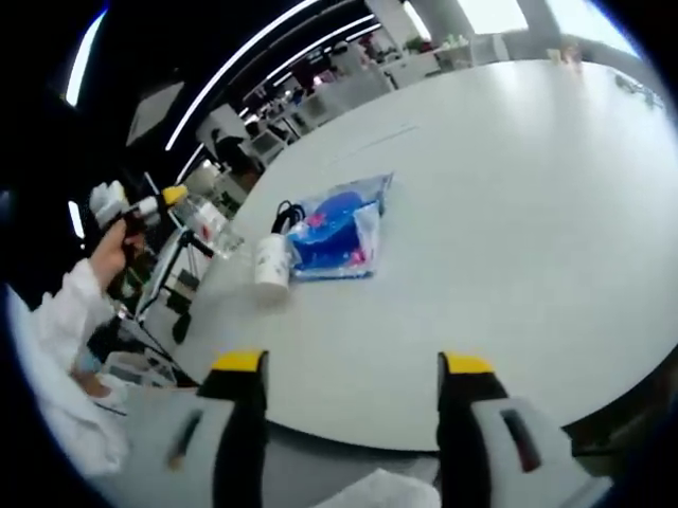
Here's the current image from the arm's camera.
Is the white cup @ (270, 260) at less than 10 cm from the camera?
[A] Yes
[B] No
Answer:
[B] No
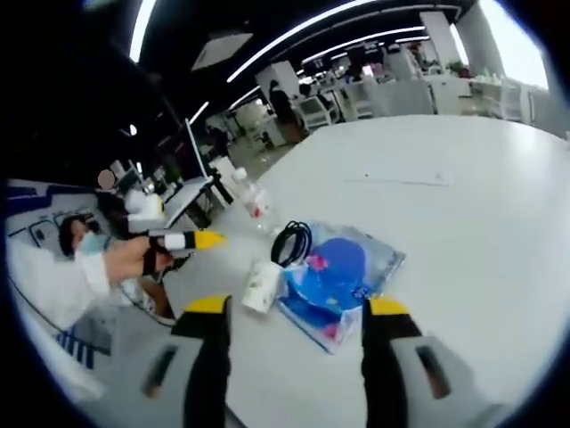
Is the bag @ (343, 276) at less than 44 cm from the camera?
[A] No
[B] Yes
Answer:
[B] Yes
